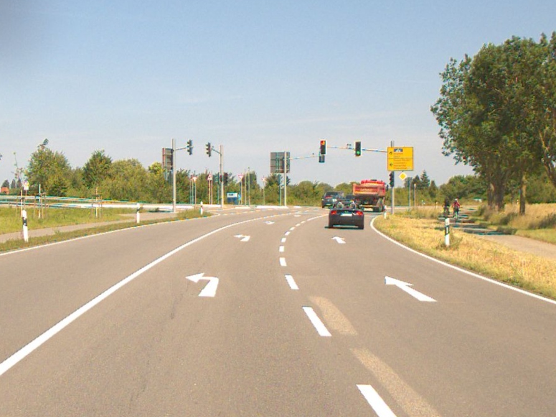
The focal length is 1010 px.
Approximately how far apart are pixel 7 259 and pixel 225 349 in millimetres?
14173

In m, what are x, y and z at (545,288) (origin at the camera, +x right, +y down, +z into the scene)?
(4.69, 1.35, 18.38)

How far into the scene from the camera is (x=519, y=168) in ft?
214

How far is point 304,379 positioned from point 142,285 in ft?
29.4

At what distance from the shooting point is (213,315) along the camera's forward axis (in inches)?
508

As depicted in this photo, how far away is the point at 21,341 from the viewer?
1034cm

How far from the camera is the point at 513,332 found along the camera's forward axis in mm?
12364

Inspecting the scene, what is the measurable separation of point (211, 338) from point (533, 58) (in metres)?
40.6

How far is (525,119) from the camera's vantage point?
5136cm

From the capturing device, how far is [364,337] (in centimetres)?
1135

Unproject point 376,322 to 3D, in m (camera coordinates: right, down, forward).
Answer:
(1.21, 1.36, 12.78)

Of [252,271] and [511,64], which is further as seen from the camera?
[511,64]

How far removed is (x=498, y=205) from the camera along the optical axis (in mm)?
79805

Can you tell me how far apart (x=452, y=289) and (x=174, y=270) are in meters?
5.92

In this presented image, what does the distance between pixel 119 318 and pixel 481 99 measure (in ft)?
141

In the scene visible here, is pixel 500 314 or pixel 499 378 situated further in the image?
pixel 500 314

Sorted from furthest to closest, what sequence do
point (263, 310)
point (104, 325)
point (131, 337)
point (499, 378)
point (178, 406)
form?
1. point (263, 310)
2. point (104, 325)
3. point (131, 337)
4. point (499, 378)
5. point (178, 406)

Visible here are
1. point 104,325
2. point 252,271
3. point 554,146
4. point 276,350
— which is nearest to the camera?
point 276,350

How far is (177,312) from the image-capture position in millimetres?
13540

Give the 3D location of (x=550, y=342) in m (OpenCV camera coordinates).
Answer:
(2.98, 1.40, 11.52)

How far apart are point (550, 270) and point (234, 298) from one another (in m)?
9.75

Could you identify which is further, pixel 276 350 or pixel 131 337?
pixel 131 337

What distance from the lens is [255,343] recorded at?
10758 millimetres
